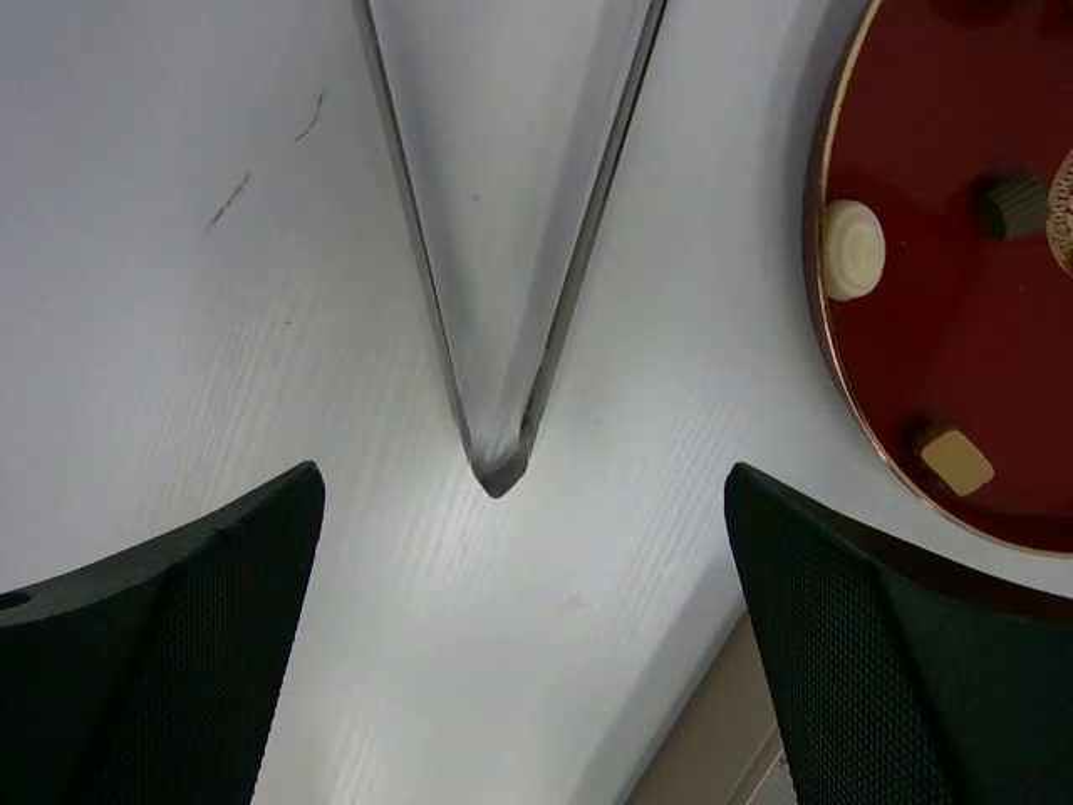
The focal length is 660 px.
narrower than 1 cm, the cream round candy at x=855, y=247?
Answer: nope
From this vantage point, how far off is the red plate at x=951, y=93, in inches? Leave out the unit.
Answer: 10.1
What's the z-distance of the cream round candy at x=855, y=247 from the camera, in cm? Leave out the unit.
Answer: 25.0
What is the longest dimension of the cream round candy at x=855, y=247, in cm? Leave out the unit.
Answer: 3.7
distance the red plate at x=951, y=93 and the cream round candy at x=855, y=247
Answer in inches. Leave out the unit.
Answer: 3.0
